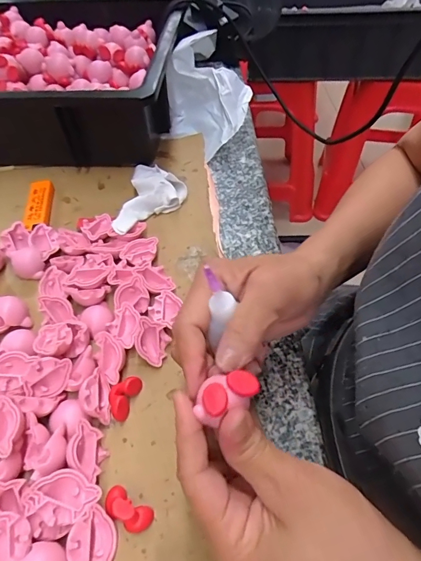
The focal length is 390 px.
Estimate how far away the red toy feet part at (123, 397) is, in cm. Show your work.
Edges: (137, 377), (115, 420)
True size ~ 3.5 cm
Size in the image = sqrt((137 - 115)**2 + (420 - 377)**2) = 48 px
Distance = focal length * true size / size in the image = 390 * 3.5 / 48 = 28.4 cm
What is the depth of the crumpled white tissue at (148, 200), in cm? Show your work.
Edges: (155, 165), (125, 233)
True size ~ 7.5 cm
Size in the image = sqrt((155 - 125)**2 + (233 - 165)**2) = 74 px
Distance = focal length * true size / size in the image = 390 * 7.5 / 74 = 39.5 cm
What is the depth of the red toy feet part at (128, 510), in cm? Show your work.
Edges: (106, 493), (150, 525)
True size ~ 3.3 cm
Size in the image = sqrt((150 - 106)**2 + (525 - 493)**2) = 54 px
Distance = focal length * true size / size in the image = 390 * 3.3 / 54 = 23.8 cm
